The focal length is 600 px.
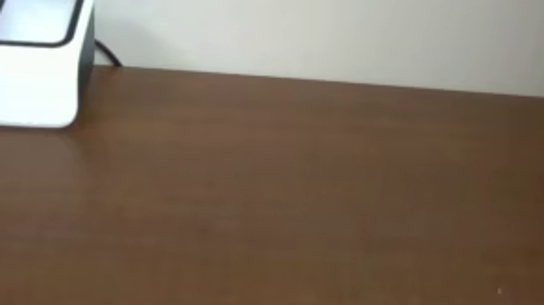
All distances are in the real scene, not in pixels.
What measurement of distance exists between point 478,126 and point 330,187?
0.201 m

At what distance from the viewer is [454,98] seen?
2.076 feet

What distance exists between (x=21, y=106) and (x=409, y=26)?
0.381 m

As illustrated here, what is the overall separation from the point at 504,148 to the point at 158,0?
0.353 meters

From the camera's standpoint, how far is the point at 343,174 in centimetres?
47.5

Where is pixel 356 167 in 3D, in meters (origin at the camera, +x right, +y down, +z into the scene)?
(0.067, 0.012, 0.489)

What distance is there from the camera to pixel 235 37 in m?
0.612

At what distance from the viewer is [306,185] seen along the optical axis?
0.456 m

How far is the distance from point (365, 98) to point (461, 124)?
0.310 feet

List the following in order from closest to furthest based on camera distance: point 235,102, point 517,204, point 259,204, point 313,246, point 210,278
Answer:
point 210,278
point 313,246
point 259,204
point 517,204
point 235,102

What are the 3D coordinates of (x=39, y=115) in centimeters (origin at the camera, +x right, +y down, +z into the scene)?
(-18.9, -3.0, 47.6)

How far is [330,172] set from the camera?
1.560ft

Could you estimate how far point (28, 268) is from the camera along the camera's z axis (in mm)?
344

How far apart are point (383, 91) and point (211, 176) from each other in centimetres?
25.2

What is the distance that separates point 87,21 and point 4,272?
0.252m

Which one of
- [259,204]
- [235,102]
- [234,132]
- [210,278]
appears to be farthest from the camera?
[235,102]

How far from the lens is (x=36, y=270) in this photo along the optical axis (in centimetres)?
34.3

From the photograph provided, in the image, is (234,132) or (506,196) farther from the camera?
(234,132)

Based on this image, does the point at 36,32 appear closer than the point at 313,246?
No

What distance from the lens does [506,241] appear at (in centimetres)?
42.3

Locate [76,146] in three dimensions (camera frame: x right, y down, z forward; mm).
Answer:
(-155, -4, 468)

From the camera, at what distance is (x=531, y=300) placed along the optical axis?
37.3cm

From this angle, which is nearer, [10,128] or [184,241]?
[184,241]
